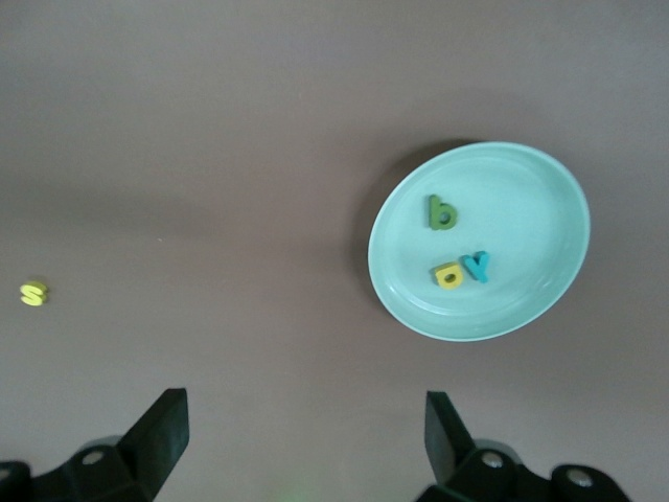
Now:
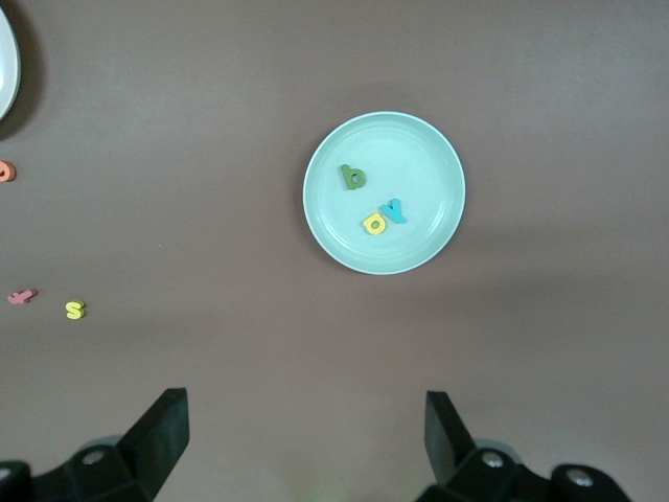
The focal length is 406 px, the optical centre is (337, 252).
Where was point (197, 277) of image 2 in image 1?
[203, 288]
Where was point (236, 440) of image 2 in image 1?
[215, 460]
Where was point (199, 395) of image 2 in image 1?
hidden
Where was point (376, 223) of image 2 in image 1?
[452, 276]
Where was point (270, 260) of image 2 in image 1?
[303, 288]
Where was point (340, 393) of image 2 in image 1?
[346, 437]
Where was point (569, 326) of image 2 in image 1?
[620, 420]
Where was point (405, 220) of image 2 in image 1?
[486, 279]
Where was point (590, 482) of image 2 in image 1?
on the gripper
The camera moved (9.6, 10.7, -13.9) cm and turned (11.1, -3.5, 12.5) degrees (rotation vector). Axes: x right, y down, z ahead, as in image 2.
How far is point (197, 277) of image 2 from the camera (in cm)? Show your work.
Same point in image 1: (203, 288)
Lens distortion: small
With the camera's turn undone = (203, 288) rotated by (-11.1, 3.5, -12.5) degrees = (245, 394)
Disparity in y = 394 - 277 = 117 px
Pixels from centre = 394 - 252 = 142 px
Depth = (focal length * move down - pixels from centre * move ahead) / disparity = (406 * 10.7 - 142 * (-13.9)) / 117 = (4344.2 - (-1973.8)) / 117 = 6318 / 117 = 54.0 cm
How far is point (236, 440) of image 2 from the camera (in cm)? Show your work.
Same point in image 1: (215, 460)
Lens distortion: small
With the camera's turn undone = (215, 460) rotated by (-11.1, 3.5, -12.5) degrees = (289, 590)
Disparity in y = 590 - 440 = 150 px
Pixels from centre = 590 - 252 = 338 px
Depth = (focal length * move down - pixels from centre * move ahead) / disparity = (406 * 10.7 - 338 * (-13.9)) / 150 = (4344.2 - (-4698.2)) / 150 = 9042.4 / 150 = 60.3 cm
